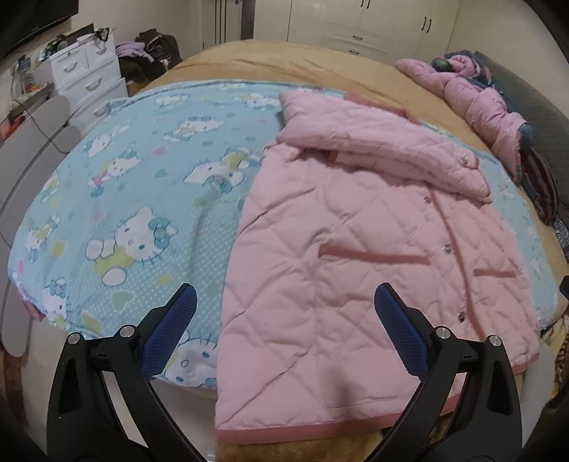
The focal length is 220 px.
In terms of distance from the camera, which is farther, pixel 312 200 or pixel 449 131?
pixel 449 131

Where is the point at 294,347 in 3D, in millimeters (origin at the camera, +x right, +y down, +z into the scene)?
(9, 100, 162)

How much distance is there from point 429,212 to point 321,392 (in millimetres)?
294

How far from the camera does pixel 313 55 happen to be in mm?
996

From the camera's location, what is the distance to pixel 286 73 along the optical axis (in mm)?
654

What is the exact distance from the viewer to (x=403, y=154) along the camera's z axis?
29.3cm

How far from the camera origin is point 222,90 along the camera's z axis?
50.7cm

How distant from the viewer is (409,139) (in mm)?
312

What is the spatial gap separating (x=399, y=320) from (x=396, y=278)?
0.144m

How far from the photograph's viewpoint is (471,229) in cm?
27.5

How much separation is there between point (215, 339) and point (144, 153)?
0.343 m

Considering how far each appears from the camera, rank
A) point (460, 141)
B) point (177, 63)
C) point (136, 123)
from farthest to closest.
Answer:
point (177, 63)
point (460, 141)
point (136, 123)

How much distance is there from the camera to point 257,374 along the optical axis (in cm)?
14.0

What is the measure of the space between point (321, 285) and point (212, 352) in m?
0.123

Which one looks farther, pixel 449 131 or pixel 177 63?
pixel 177 63

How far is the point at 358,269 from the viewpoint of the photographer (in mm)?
209

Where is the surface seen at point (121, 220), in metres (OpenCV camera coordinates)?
(-0.226, -0.009, 0.242)

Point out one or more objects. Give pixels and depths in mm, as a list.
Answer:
- blue cartoon-cat sheet (142, 198): 268 mm
- pink quilted jacket (355, 248): 223 mm
